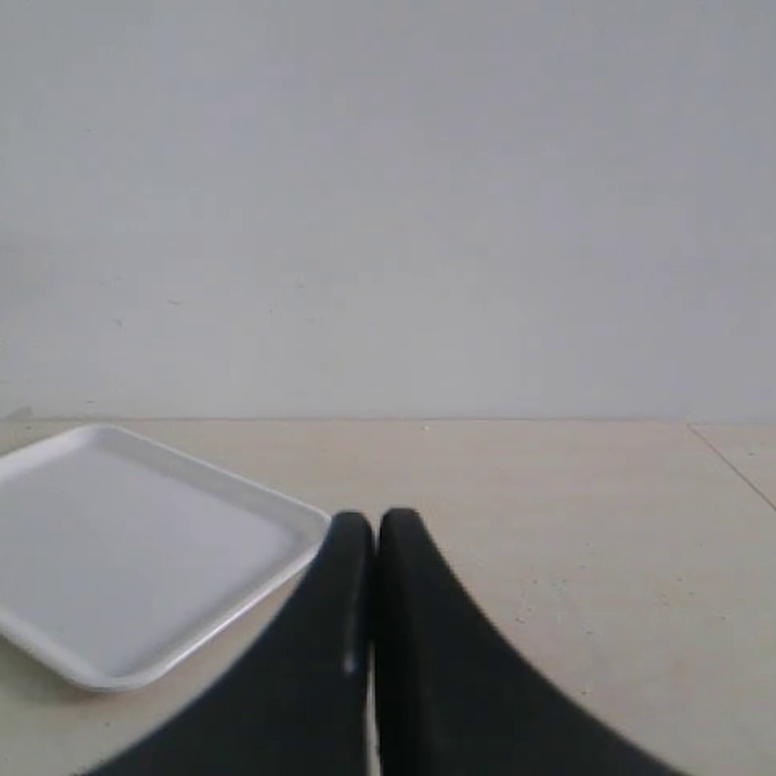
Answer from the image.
Along the approach vector, what's the offset from the TCP to the white tray at (110, 550)? A rough figure will do.
Answer: 33 centimetres
how far is the white tray at (110, 550) off the gripper centerline, left or right? A rough figure will do.
Answer: left 17 centimetres
